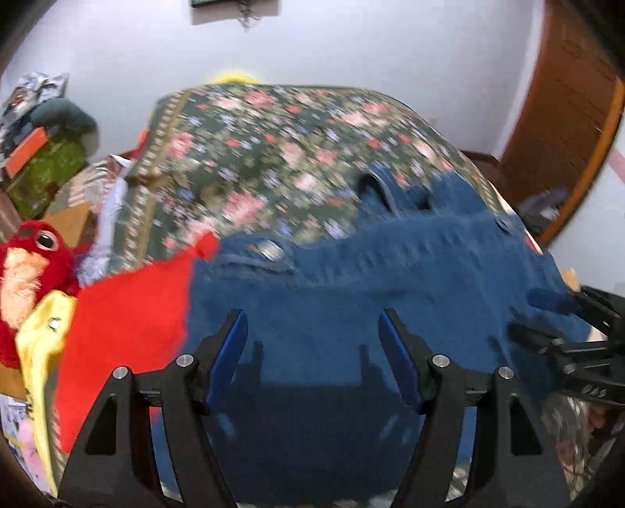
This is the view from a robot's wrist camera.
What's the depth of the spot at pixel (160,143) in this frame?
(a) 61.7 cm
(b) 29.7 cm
b
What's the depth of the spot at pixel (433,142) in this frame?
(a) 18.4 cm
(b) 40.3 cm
b
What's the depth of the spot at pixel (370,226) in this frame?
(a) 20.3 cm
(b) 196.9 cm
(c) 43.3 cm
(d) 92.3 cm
a
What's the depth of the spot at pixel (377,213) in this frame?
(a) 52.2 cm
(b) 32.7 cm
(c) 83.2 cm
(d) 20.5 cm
d
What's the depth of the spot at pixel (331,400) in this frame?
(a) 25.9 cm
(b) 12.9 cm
b
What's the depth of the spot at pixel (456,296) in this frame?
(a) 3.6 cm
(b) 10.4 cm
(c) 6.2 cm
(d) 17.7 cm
d
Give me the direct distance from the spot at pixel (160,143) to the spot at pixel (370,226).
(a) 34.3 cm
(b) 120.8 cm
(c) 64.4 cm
a
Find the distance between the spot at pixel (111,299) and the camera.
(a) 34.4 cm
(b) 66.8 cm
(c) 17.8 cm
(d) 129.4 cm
c
